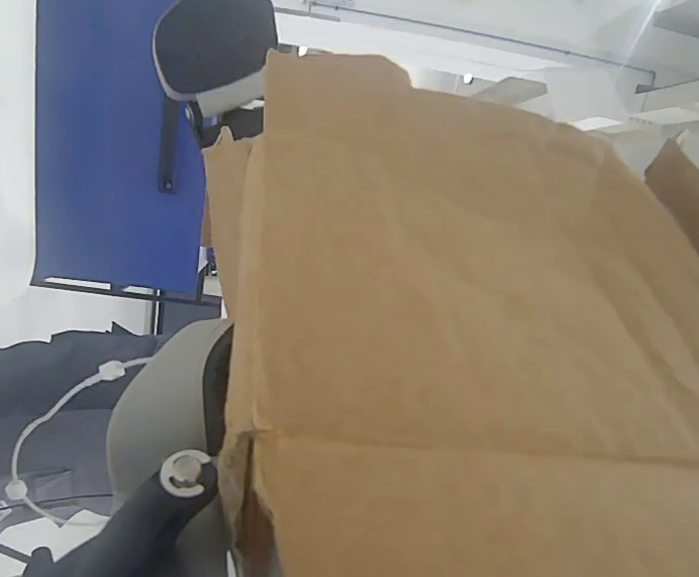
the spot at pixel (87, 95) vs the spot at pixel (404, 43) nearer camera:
the spot at pixel (87, 95)
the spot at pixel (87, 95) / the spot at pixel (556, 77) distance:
599.3 centimeters
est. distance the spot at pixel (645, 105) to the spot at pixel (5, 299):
614.1 centimeters
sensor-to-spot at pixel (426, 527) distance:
7.0 centimeters
